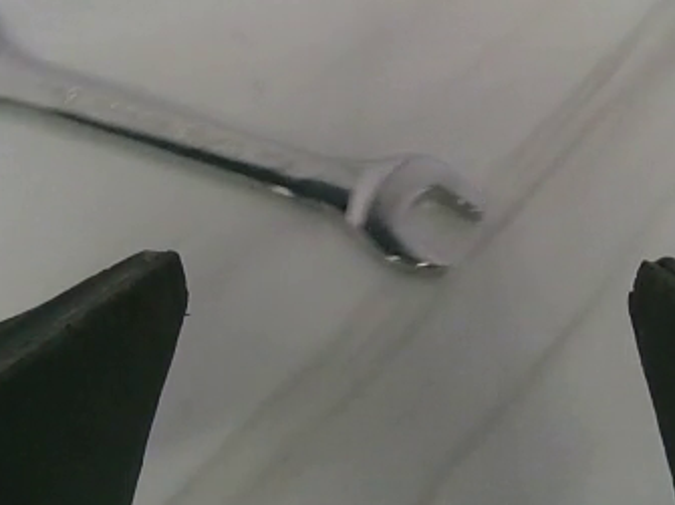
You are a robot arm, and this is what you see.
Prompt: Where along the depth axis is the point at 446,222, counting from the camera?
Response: approx. 0.214 metres

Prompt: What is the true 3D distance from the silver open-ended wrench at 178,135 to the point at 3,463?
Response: approx. 0.143 metres

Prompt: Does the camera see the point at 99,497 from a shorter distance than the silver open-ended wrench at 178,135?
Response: yes

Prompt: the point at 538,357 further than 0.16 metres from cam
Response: yes

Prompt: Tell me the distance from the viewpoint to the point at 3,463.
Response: approx. 0.093 metres

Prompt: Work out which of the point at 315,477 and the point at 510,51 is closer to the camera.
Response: the point at 315,477

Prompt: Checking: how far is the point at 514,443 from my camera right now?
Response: approx. 0.196 metres

